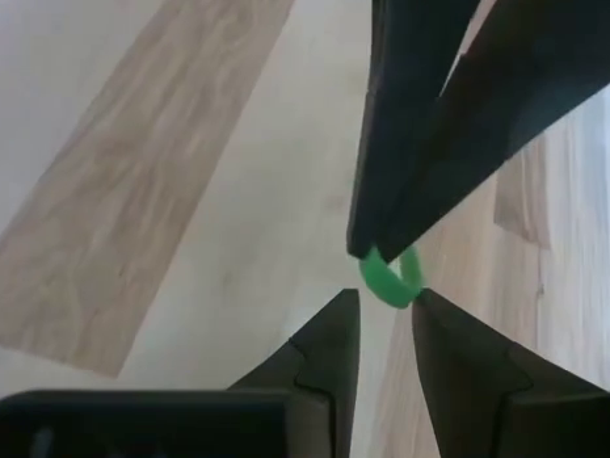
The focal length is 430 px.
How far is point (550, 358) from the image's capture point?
192 millimetres

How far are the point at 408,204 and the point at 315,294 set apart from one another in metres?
0.083

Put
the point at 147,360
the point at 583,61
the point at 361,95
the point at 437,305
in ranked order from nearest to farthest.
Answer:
the point at 583,61 → the point at 437,305 → the point at 147,360 → the point at 361,95

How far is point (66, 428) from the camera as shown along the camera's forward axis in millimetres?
38

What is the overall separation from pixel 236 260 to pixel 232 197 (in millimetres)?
24

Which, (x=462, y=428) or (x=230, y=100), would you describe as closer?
(x=462, y=428)

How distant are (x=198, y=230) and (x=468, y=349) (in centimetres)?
10.8

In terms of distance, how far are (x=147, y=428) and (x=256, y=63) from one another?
6.84 inches

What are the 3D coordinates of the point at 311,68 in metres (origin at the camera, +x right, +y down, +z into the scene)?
(0.004, -0.074, 0.197)

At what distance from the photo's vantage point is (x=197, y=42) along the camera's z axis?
0.180 metres

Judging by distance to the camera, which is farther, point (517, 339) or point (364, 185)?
point (517, 339)

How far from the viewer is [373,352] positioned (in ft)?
0.531

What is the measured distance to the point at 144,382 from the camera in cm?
13.3

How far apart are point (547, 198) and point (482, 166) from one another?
18.3 cm

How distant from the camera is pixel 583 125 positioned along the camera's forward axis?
0.267 meters

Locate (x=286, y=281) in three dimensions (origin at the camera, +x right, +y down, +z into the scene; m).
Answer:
(-0.006, 0.019, 0.159)

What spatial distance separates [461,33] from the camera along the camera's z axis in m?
0.070

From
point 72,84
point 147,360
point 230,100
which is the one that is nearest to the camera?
point 147,360

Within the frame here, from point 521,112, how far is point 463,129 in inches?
0.41

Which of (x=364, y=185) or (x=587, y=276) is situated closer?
(x=364, y=185)

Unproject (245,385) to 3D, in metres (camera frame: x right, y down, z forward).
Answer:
(-0.008, 0.022, 0.062)

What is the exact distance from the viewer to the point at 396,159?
3.23 inches

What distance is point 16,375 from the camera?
0.405 feet
